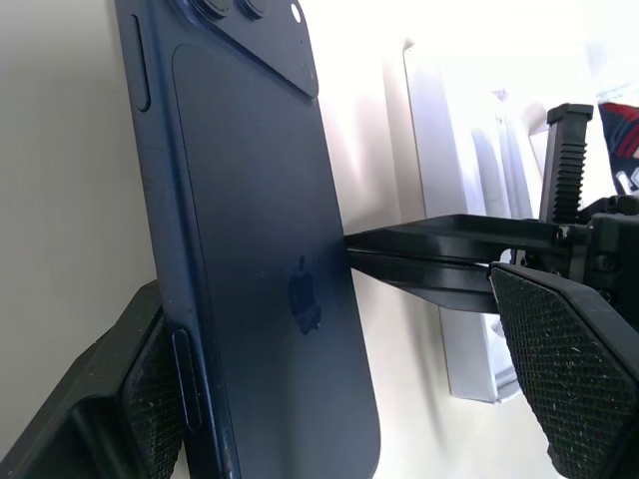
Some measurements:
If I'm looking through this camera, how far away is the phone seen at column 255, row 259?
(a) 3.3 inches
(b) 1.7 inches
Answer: a
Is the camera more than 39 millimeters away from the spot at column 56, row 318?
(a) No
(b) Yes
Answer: b
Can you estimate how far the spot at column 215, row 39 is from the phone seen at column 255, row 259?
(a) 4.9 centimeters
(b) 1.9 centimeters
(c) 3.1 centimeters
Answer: a
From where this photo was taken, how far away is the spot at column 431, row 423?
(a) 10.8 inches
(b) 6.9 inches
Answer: b
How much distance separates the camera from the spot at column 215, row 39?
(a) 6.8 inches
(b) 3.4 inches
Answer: b
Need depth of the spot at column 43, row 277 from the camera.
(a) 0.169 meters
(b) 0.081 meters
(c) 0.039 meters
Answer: b
